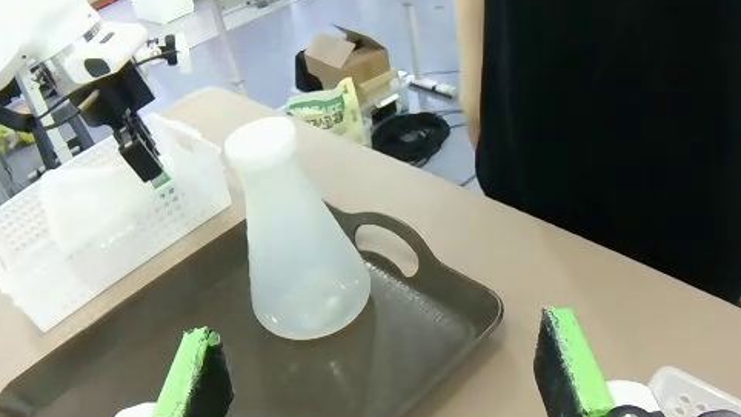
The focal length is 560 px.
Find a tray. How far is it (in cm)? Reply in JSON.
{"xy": [314, 402], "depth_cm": 39.7}
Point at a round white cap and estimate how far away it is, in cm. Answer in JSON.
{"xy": [263, 143], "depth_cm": 36.6}
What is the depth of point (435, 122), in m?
2.310
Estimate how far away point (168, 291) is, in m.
0.505
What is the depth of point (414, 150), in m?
2.192
